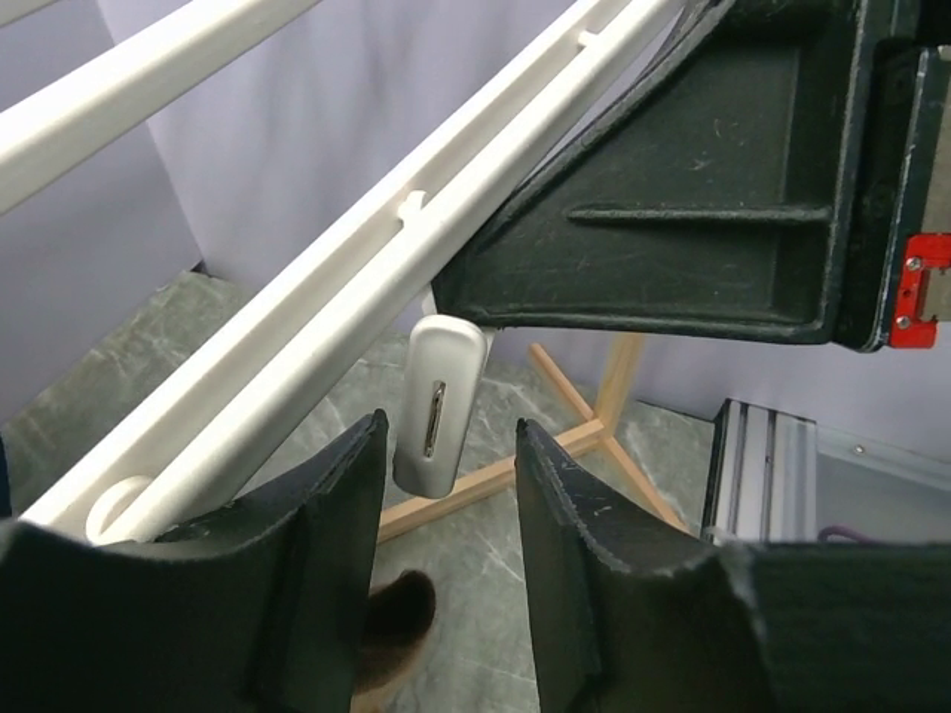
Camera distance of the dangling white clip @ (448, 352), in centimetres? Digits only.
11.8
